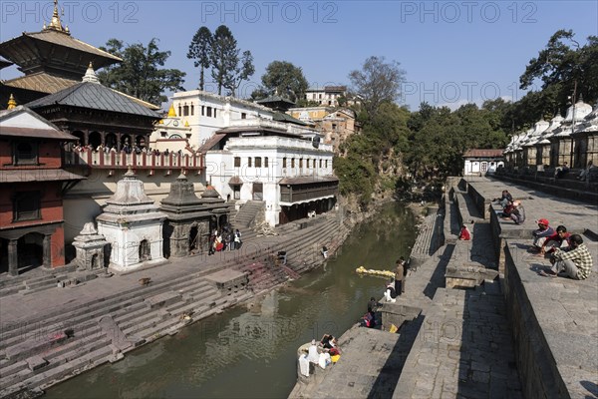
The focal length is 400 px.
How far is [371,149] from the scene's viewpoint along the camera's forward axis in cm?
4969

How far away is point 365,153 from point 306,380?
40.8 m

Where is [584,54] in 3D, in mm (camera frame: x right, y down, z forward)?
(29355, -14908, 40719)

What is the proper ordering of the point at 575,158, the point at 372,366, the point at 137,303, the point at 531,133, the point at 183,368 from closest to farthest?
1. the point at 372,366
2. the point at 183,368
3. the point at 137,303
4. the point at 575,158
5. the point at 531,133

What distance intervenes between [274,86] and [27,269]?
2316 inches

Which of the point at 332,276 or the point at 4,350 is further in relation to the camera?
the point at 332,276

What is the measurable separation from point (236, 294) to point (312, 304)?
3.23 meters

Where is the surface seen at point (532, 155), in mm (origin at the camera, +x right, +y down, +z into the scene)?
(18476, -3506, 31312)

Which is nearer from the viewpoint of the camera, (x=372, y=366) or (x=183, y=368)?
(x=372, y=366)

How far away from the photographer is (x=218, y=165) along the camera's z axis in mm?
28969

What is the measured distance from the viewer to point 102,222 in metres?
17.2

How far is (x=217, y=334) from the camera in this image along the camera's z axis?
13.5 meters

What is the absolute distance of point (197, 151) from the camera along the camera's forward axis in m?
30.1

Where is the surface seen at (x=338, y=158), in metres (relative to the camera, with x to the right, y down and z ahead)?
(4.21, -4.42, 42.31)

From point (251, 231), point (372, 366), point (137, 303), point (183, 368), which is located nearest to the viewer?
point (372, 366)

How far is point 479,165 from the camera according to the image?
171 ft

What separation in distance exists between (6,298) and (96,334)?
3.98 meters

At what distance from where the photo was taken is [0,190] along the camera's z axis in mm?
14109

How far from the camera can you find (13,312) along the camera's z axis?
12133 millimetres

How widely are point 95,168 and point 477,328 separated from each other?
17.6 metres

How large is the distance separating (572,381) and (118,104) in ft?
72.8

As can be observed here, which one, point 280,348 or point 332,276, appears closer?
point 280,348

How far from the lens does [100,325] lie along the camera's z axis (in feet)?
40.2
